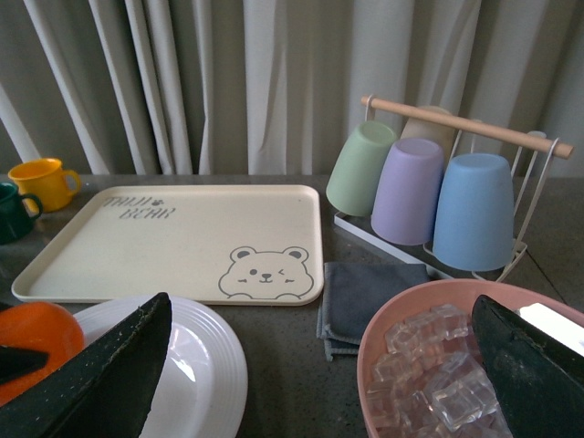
<question>What is the depth value of the folded grey cloth near (366, 293)?</question>
<answer>The folded grey cloth near (366, 293) lies at roughly 15.9 inches from the camera.</answer>
<question>Depth estimate for pixel (453, 318), please.</question>
<answer>From the viewpoint of this photo, pixel (453, 318) is 11.5 inches away.</answer>
<question>How far is pixel (385, 106) from where the picture was taken?</question>
<answer>From the viewpoint of this photo, pixel (385, 106) is 18.4 inches away.</answer>
<question>Which is closer to where the photo was taken from, pixel (418, 225) or pixel (505, 59)?</question>
<answer>For pixel (418, 225) versus pixel (505, 59), closer to the camera is pixel (418, 225).</answer>
<question>Can you tell if pixel (426, 136) is more than 9 inches away from the camera? Write 1 for yes and 0 for no.</question>
<answer>1</answer>
<question>For pixel (390, 31) and pixel (488, 154), which is farther from the camera?</question>
<answer>When pixel (390, 31) and pixel (488, 154) are compared by camera distance, the farther is pixel (390, 31).</answer>
<question>Quick check: how far is pixel (488, 154) from the folded grey cloth near (366, 293)?</question>
<answer>distance from pixel (488, 154) to the folded grey cloth near (366, 293) is roughly 7.5 inches</answer>
